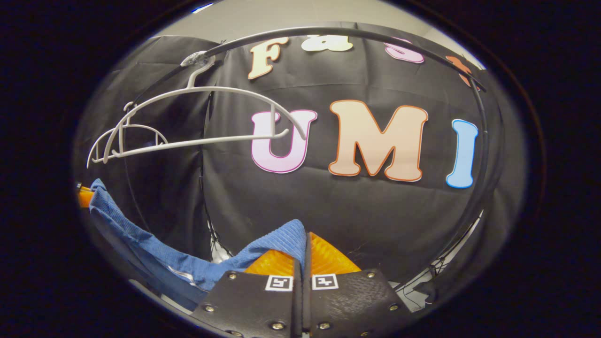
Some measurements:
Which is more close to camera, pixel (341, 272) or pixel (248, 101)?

Pixel (341, 272)

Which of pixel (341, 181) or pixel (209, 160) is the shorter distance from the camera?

Pixel (341, 181)

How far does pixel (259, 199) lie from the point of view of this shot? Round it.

0.67 m

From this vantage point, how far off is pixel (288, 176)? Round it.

0.60 m

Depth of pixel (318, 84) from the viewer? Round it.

0.49 m

